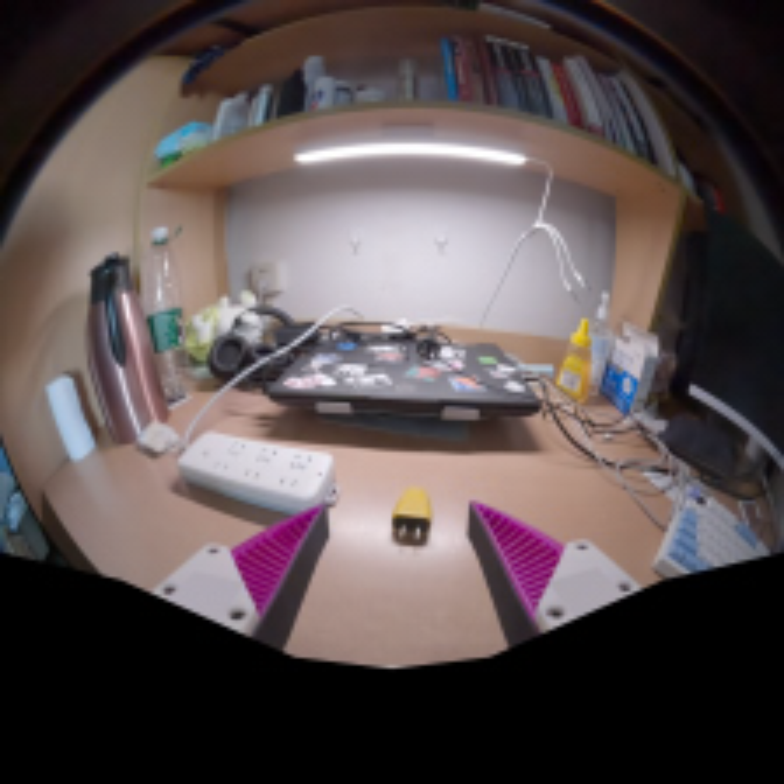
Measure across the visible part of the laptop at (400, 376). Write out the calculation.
Physical size ~ 33.7 cm
Opposite edges: (289, 370), (523, 383)
Apparent size = sqrt((523 - 289)**2 + (383 - 370)**2) = 234 px
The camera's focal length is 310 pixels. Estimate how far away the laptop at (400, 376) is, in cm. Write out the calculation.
Distance = focal length * physical size / apparent size = 310 * 33.7 / 234 = 44.6 cm
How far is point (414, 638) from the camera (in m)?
0.159
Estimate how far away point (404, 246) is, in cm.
71.0
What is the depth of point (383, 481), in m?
0.318
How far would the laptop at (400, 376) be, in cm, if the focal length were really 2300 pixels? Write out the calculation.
Distance = focal length * physical size / apparent size = 2300 * 33.7 / 234 = 331.2 cm
